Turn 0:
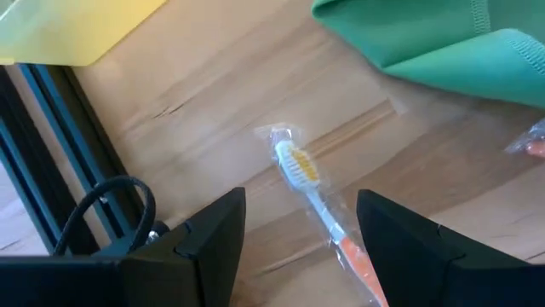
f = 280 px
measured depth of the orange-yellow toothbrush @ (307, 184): 16.1 centimeters.
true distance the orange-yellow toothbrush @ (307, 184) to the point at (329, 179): 1.3 centimeters.
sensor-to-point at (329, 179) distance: 15.9 centimeters.
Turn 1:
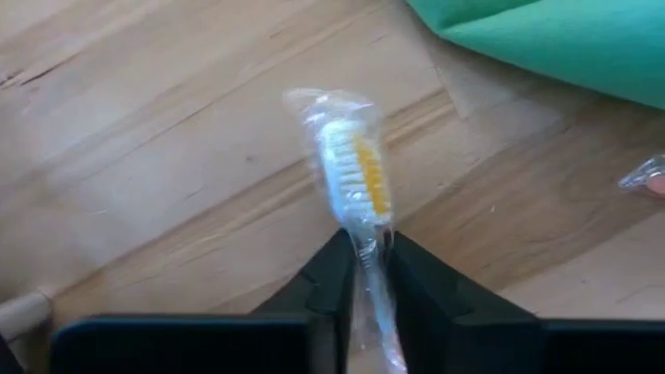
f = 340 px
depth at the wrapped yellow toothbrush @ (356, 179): 9.2 centimeters.
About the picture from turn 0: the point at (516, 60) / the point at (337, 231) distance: 11.4 centimeters.
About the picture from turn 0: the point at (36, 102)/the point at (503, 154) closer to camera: The point at (503, 154).
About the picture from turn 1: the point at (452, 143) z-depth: 10.1 centimeters.
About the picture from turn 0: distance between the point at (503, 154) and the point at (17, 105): 30.4 centimeters.
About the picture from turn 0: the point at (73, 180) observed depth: 18.8 centimeters.
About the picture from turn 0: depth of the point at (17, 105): 19.1 centimeters.
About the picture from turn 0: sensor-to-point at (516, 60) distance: 10.9 centimeters.
